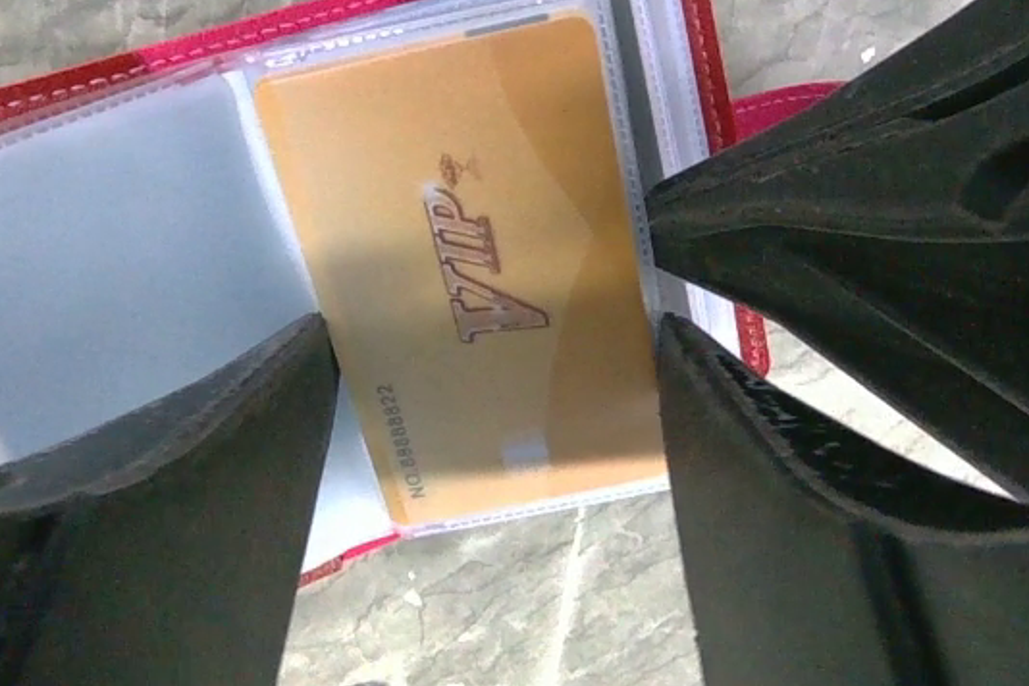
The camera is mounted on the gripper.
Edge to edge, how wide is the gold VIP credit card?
5.3 centimetres
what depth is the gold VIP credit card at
13.1 centimetres
